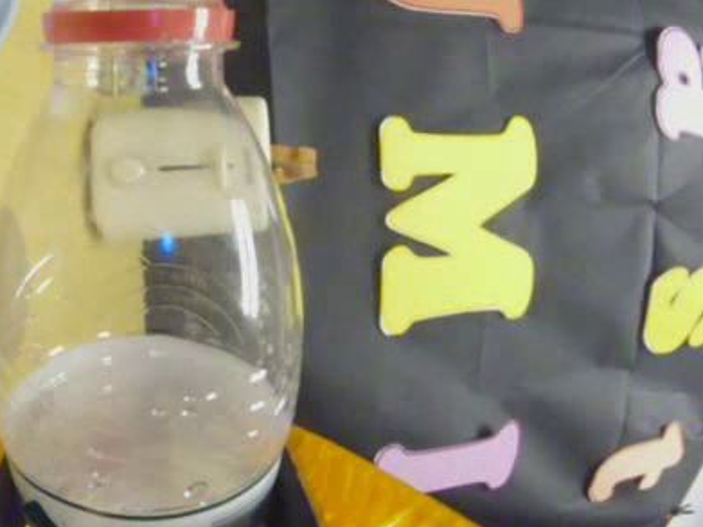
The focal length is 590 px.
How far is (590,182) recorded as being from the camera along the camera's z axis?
0.970 metres

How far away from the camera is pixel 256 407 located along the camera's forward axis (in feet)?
0.335

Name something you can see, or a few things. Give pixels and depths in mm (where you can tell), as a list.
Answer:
- clear plastic bottle [144,258]
- small cream box [162,171]: 85 mm

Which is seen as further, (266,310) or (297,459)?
(297,459)

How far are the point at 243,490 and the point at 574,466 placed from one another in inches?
45.14

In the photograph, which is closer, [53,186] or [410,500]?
[53,186]

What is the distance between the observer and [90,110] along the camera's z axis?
8.2 cm

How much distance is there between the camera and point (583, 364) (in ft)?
3.332

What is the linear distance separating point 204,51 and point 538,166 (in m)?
0.922

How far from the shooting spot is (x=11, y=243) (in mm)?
84

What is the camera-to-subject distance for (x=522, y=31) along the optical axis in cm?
91.0

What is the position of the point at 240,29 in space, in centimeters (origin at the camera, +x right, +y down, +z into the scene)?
(-14.4, -38.7, 78.2)

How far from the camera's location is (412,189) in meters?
0.881

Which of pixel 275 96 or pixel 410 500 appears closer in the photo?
pixel 410 500

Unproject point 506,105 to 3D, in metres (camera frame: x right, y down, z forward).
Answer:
(0.266, -0.277, 0.910)

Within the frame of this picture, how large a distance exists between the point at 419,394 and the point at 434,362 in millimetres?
62

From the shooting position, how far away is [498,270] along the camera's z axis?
93.4 centimetres

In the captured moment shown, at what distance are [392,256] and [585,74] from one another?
518 millimetres
